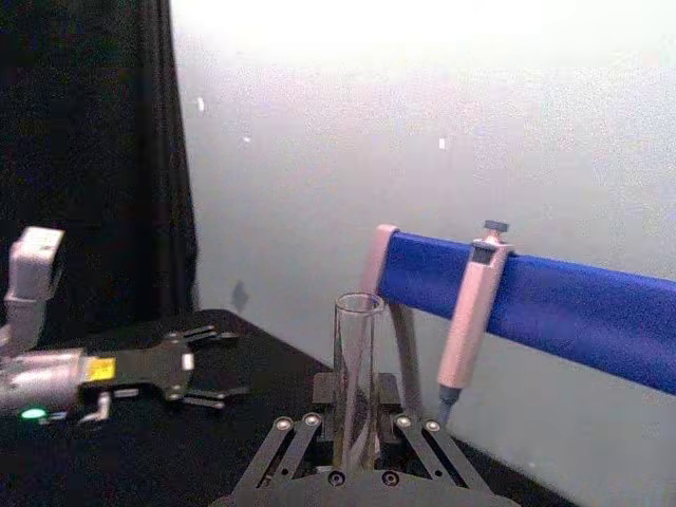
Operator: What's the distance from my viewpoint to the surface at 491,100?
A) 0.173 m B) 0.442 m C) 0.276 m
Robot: B) 0.442 m
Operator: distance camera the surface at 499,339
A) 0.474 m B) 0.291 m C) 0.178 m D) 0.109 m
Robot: A) 0.474 m
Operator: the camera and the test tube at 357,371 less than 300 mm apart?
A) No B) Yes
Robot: B) Yes
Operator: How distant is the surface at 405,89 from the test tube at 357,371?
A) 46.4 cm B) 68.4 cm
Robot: A) 46.4 cm
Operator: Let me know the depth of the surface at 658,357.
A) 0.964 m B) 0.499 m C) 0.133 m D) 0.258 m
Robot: D) 0.258 m
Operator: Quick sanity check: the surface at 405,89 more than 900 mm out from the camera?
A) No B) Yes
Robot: A) No
